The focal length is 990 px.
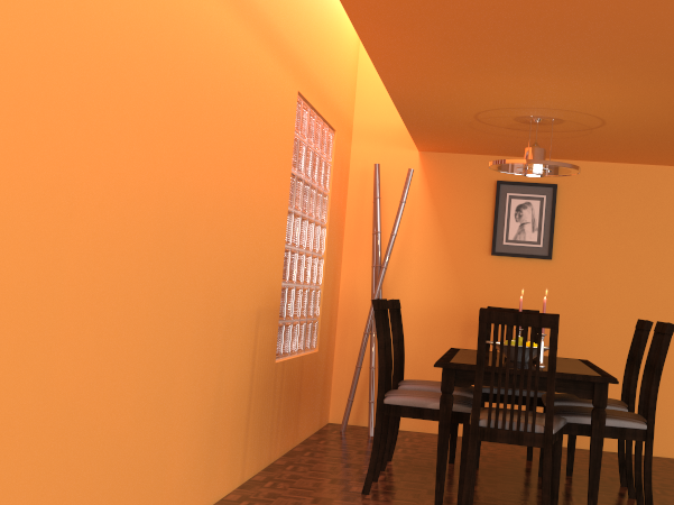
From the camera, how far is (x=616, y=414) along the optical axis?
3.96 meters

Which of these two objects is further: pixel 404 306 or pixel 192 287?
pixel 404 306

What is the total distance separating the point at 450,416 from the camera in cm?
385

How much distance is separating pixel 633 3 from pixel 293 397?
109 inches

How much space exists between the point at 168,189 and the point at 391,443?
7.89ft

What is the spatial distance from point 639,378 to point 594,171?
1.26 meters

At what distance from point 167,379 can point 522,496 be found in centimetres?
192

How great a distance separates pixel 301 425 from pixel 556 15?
2869 mm

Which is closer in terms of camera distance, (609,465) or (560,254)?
(609,465)

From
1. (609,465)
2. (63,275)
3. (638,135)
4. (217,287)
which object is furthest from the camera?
(609,465)

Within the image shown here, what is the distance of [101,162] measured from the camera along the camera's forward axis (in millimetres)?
2420

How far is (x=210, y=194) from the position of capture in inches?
131

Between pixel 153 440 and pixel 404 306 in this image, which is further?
pixel 404 306

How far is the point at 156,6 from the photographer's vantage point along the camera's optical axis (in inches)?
107

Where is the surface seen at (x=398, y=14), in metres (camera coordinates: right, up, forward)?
(0.20, 0.76, 3.18)

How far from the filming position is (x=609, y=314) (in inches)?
232

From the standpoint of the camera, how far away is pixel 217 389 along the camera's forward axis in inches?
141

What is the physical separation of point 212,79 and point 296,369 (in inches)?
82.9

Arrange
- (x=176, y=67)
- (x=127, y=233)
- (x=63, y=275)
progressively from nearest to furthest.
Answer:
(x=63, y=275) < (x=127, y=233) < (x=176, y=67)

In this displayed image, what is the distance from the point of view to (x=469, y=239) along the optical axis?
6.06 meters

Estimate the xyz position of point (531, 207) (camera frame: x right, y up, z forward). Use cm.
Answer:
(117, 27, 599)

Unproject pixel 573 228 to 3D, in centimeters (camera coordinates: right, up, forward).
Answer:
(142, 14, 596)

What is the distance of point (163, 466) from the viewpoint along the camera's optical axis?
3.05m
